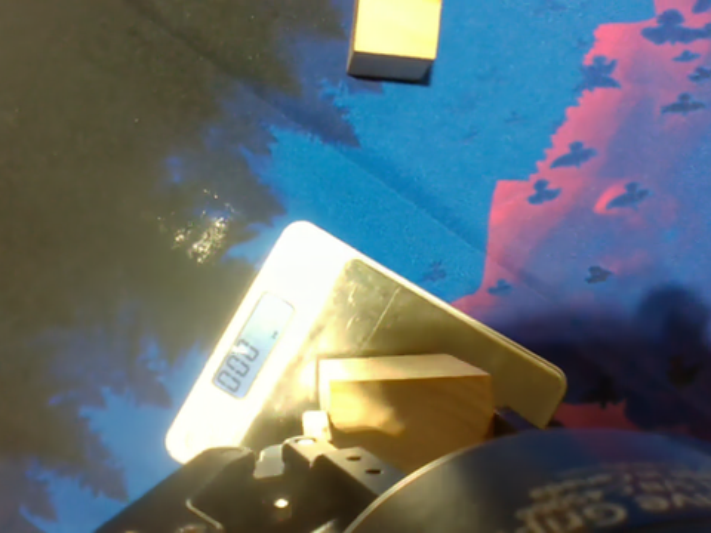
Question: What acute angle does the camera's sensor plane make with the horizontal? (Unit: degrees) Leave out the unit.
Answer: 6

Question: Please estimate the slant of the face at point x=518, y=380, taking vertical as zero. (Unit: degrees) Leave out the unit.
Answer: 86

